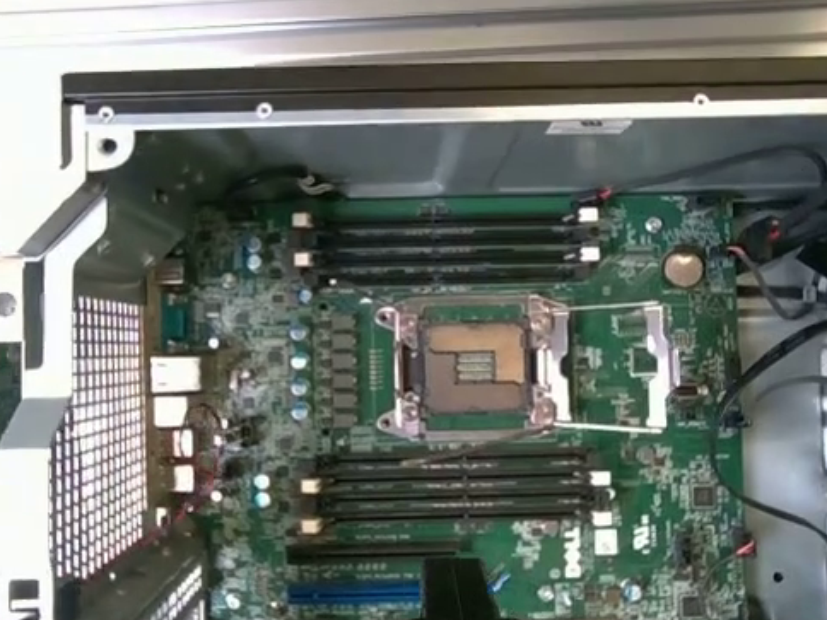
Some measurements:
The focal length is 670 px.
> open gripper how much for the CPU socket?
8.5 centimetres.
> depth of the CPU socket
35.7 centimetres.
